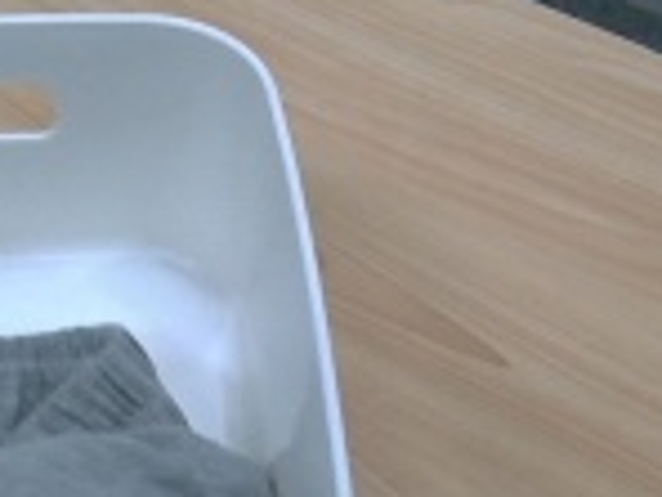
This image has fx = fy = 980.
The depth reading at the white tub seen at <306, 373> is 0.219 m.
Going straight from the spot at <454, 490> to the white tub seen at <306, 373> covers 0.099 m.
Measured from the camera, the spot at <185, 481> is 0.235 m away.
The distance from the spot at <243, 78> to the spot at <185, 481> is 0.111 m.
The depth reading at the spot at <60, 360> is 0.276 m.
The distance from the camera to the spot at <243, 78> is 0.273 m.
